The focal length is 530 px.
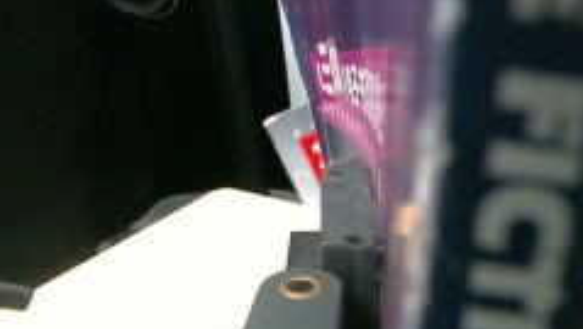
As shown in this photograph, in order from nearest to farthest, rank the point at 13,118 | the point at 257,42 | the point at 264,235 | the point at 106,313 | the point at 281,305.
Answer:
the point at 281,305 → the point at 106,313 → the point at 264,235 → the point at 13,118 → the point at 257,42

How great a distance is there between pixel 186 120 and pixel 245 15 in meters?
0.412

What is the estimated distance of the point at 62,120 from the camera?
157.0cm

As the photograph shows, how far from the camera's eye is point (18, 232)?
1.536 meters

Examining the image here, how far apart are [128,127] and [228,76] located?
35.7 cm

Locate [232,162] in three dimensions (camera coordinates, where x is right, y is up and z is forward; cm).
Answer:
(-20.4, 0.8, 192.1)

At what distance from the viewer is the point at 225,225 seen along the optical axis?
73.9 cm

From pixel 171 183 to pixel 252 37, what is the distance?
22.95 inches

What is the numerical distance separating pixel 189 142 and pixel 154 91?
0.232m

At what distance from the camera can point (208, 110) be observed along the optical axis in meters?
1.917

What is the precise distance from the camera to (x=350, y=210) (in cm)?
9.4

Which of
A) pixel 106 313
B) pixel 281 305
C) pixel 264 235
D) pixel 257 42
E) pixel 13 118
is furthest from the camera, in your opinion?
pixel 257 42

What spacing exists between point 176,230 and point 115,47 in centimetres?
106.8

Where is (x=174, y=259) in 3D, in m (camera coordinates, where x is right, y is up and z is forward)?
(-0.144, -0.119, 0.673)

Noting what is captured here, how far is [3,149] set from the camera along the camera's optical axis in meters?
1.460

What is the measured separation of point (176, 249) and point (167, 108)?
1.194m

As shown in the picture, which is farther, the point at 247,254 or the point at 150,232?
the point at 150,232

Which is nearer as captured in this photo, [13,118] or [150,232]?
[150,232]

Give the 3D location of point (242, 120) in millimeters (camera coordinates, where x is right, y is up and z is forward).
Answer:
(-161, 149, 1831)

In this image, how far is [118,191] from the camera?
1.758 meters

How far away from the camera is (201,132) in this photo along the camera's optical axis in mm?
1911

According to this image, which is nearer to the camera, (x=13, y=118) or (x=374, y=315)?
(x=374, y=315)

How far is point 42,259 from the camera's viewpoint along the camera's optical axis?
1.614 m
